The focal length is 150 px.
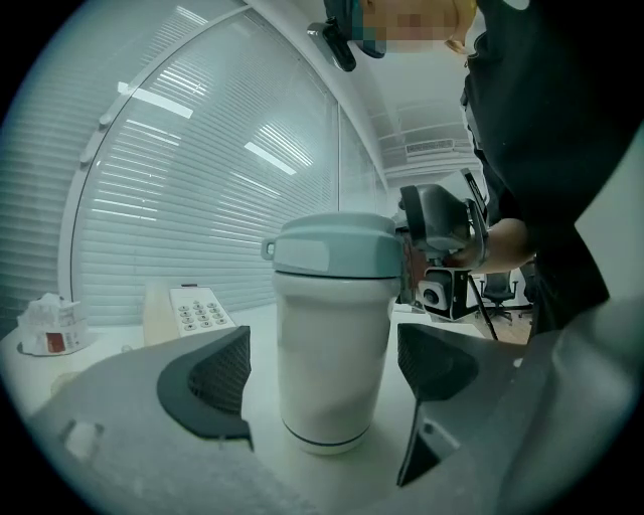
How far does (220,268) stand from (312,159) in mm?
732

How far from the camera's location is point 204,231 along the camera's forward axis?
1.169 feet

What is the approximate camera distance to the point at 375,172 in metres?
2.117

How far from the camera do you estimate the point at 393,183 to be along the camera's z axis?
295.5cm

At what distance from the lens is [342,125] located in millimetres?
1132

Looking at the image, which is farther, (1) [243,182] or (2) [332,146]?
(2) [332,146]

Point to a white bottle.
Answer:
(333,301)

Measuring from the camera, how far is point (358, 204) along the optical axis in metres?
1.366

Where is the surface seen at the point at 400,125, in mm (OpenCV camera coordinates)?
(1381, -2336, 2017)

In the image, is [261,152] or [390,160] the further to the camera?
[390,160]

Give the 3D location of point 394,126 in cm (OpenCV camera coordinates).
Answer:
(127.1, -231.4, 205.0)

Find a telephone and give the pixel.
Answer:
(196,310)

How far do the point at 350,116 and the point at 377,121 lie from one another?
138.5cm

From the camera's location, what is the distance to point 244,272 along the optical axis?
1.514 ft

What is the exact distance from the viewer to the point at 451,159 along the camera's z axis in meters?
1.999

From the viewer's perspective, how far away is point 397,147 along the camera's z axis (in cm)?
250.8

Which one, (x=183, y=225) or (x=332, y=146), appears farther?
(x=332, y=146)

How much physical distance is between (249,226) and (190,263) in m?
0.216

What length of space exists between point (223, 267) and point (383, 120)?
3251 millimetres
